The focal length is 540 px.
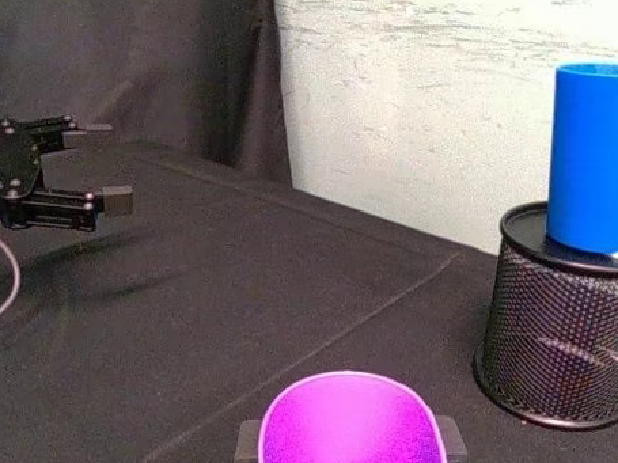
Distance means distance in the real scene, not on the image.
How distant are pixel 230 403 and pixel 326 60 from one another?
74.0cm

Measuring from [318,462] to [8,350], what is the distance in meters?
0.270

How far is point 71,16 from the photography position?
76.5 centimetres

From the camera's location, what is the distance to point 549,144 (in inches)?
26.71

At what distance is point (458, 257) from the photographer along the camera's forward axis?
464 millimetres

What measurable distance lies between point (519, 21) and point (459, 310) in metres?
0.444

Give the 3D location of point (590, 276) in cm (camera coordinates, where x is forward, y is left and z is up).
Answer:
(23.8, -12.6, -2.0)

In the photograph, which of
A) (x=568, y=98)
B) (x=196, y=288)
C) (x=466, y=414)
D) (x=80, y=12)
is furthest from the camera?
(x=80, y=12)

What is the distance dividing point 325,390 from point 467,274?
11.89 inches

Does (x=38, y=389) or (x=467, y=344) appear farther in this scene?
(x=467, y=344)

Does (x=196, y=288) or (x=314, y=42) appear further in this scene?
(x=314, y=42)

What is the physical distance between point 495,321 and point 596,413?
70mm

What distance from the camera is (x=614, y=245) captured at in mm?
250

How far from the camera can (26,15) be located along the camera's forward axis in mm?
736

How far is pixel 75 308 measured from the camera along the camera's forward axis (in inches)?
15.53

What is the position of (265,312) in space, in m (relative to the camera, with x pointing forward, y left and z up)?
(0.389, 0.032, -0.060)

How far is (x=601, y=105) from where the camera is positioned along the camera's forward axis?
0.740 feet

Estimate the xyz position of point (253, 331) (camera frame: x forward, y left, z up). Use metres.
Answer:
(0.366, 0.038, -0.070)

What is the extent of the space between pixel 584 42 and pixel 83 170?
2.079ft

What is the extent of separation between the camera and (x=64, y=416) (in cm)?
29.0

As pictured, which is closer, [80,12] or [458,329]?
[458,329]

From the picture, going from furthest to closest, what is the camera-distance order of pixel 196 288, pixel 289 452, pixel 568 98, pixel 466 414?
pixel 196 288
pixel 466 414
pixel 568 98
pixel 289 452

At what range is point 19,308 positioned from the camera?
39.5 cm
